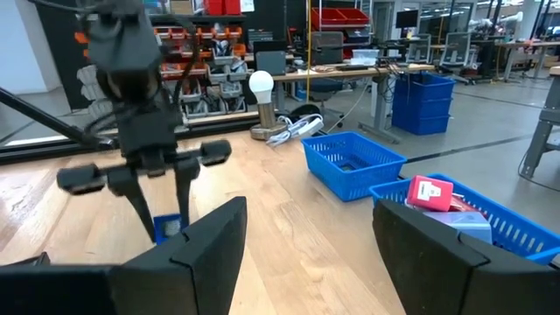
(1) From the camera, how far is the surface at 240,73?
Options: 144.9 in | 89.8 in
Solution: 89.8 in
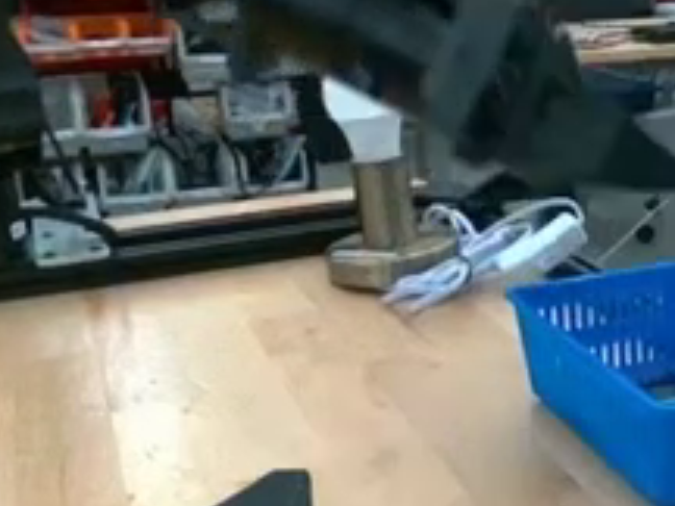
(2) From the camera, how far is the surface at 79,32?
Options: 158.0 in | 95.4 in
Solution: 95.4 in
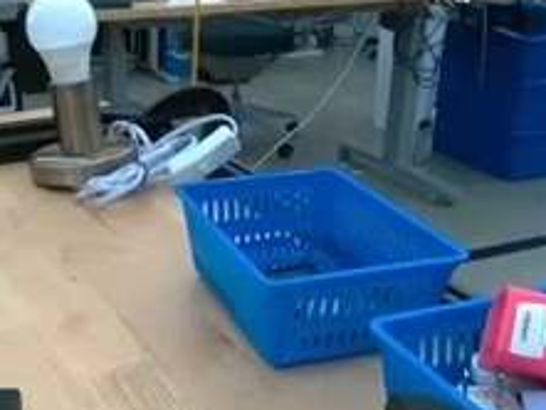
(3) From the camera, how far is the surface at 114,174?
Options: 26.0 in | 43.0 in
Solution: 26.0 in
